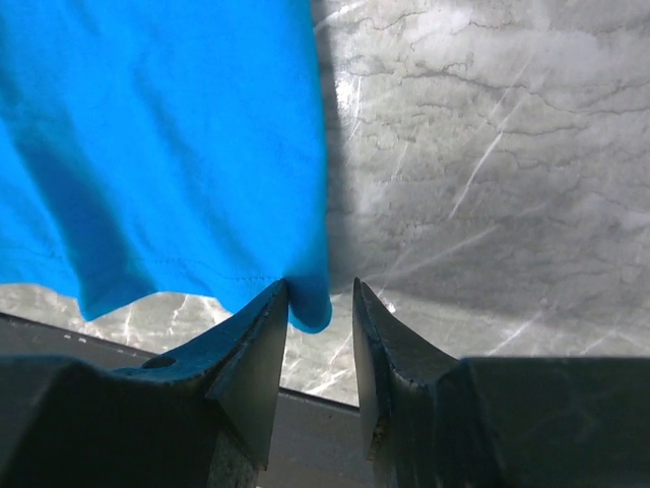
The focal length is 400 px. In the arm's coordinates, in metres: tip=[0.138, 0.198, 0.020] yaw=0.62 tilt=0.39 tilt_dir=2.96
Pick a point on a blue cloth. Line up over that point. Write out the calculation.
Blue cloth: pixel (164, 137)
Spot straight below the gripper: (321, 284)
Gap right in the picture ≈ -0.056 m
Gap up in the picture ≈ 0.052 m
Picture right, in the arm's axes = (cos(yaw), sin(yaw)) = (cos(0.62), sin(0.62)) = (0.814, 0.581)
Picture up, in the arm's axes = (-sin(yaw), cos(yaw)) = (-0.581, 0.814)
Move = gap right × picture right + gap up × picture up = -0.056 × (0.814, 0.581) + 0.052 × (-0.581, 0.814) = (-0.076, 0.010) m
Goal = tip + move = (0.138, 0.198) + (-0.076, 0.010) = (0.062, 0.208) m
Distance to move = √((-0.076)² + 0.010²) = 0.077 m
Lined up before moving (within 0.02 m)? 0.077 ≥ 0.02, so no
